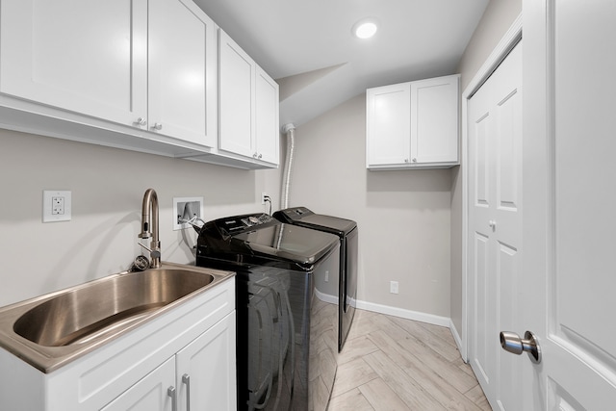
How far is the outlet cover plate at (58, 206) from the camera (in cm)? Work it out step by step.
Opposite edges: (56, 190), (56, 222)
True span ≈ 13.1 cm
Apparent span = 222 − 190 = 32 px
Focal length ≈ 230 px
Depth = focal length × true span / apparent span = 230 × 13.1 / 32 = 94.2 cm
